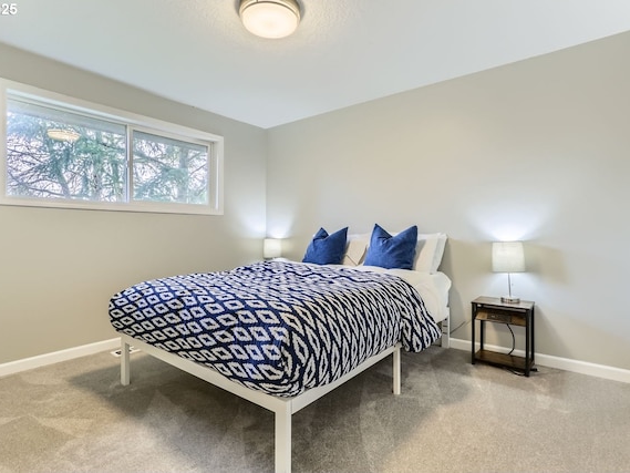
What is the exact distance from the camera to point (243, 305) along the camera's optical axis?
5.30 ft

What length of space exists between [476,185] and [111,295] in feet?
11.3

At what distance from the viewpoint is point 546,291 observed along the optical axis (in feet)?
8.60

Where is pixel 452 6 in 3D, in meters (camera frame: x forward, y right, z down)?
(2.03, 0.84, -1.40)

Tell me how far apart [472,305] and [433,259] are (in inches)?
19.1

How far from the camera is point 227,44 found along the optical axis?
97.6 inches

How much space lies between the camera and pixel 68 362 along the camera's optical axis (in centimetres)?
276

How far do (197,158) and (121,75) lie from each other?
1.12 meters

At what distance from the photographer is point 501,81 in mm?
2816

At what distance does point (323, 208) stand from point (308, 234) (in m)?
0.39

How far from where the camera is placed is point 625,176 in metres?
2.32

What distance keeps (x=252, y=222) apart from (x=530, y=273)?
123 inches

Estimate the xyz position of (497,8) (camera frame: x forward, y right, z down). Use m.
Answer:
(2.05, 1.13, -1.41)

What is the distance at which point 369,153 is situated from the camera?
3.61 m

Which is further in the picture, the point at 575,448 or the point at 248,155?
the point at 248,155

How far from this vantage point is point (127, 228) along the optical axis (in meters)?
3.22

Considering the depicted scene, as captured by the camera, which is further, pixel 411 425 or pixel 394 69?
pixel 394 69

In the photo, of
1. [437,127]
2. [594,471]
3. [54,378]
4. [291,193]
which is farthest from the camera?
[291,193]

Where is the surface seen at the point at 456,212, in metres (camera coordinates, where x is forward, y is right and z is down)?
(3.07, 1.31, -0.22)

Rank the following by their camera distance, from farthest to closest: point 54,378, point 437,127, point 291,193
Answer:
point 291,193 → point 437,127 → point 54,378

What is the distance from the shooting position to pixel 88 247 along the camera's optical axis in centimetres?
296

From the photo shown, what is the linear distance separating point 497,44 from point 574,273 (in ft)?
5.93

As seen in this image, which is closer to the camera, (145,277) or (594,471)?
(594,471)
